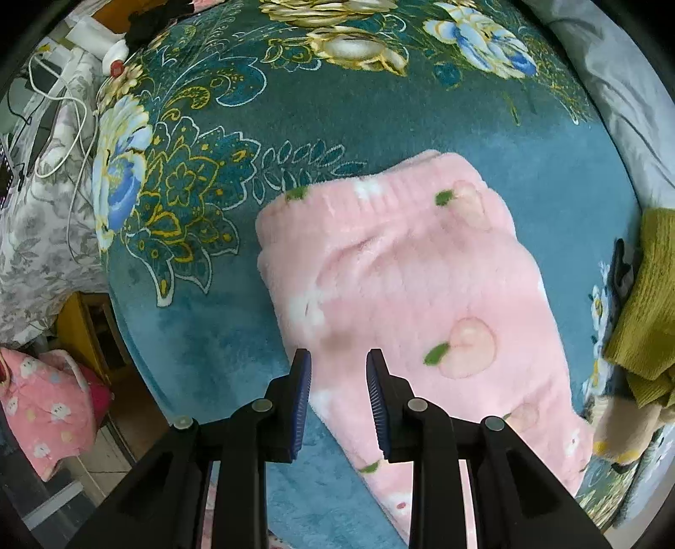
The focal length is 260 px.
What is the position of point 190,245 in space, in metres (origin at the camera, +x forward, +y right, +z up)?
(0.194, -0.123, 0.037)

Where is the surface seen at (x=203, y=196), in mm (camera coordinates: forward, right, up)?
(194, -114, 81)

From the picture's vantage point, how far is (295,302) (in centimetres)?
14.1

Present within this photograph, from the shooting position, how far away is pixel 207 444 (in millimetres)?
62

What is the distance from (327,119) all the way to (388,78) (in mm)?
91

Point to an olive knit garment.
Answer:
(646,304)

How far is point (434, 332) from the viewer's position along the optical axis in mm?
142

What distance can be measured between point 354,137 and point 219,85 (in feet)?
0.56

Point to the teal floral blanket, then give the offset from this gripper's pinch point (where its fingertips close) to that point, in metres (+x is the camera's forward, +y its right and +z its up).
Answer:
(262,127), offset (0.066, -0.066, 0.182)

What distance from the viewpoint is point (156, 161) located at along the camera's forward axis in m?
0.19

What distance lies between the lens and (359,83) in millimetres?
199

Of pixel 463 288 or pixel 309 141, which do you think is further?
pixel 309 141

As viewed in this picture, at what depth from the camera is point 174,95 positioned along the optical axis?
0.632 feet

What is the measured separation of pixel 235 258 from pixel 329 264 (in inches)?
3.64

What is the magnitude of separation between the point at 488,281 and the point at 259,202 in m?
0.18

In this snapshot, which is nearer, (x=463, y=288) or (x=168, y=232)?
(x=463, y=288)

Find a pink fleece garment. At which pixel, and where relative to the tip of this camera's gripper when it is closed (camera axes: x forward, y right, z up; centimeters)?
(414, 287), offset (1.0, 4.4, 3.6)

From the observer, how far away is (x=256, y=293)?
0.634ft

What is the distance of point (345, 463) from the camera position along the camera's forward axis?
0.627ft

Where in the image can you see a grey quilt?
[625, 85]
